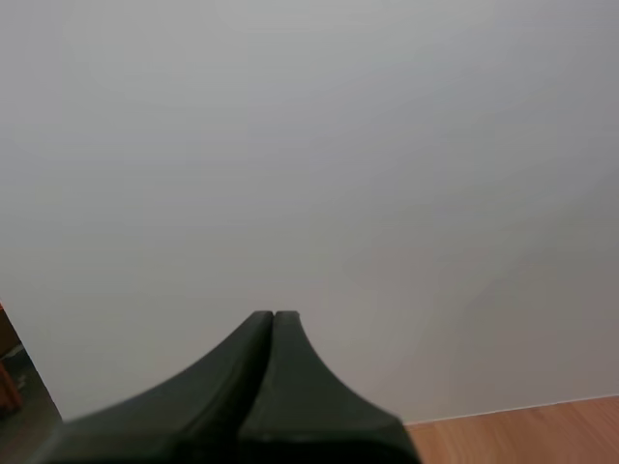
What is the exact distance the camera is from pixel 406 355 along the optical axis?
0.489 metres

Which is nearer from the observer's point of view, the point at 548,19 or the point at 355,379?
the point at 548,19

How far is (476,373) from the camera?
492 mm

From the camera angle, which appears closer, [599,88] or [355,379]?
[599,88]

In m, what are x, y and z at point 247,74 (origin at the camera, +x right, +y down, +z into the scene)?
(-0.071, -0.160, 0.383)

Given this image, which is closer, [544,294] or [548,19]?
[548,19]

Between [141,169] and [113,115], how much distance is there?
2.46 inches

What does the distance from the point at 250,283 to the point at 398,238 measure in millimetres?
188

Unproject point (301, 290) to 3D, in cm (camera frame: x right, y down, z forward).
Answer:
(-1.9, 7.3, 46.6)

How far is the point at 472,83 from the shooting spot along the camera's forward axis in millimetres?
380

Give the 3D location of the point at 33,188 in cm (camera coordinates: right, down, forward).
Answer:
(-32.9, -4.9, 43.2)

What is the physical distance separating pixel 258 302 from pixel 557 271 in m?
0.362

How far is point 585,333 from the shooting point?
465mm

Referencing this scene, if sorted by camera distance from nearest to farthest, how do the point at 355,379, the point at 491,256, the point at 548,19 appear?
the point at 548,19 < the point at 491,256 < the point at 355,379

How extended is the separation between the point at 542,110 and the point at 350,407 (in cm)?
42.6

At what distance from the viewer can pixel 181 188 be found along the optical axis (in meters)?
0.427

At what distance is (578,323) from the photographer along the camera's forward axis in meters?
0.461

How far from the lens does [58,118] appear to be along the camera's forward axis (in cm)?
40.1

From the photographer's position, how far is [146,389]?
0.529m

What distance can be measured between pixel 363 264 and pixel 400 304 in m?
0.071

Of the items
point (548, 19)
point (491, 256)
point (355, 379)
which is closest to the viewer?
point (548, 19)

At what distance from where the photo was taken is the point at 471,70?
37.5 centimetres

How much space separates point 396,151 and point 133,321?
0.394 metres
